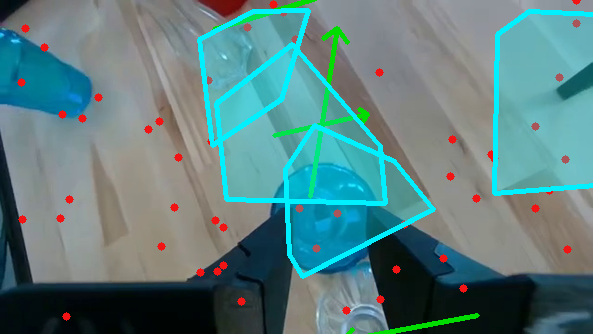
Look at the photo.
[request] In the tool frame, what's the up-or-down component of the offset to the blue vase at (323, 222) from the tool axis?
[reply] Down 0.027 m.
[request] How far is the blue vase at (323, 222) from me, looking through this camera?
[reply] Around 0.159 m.
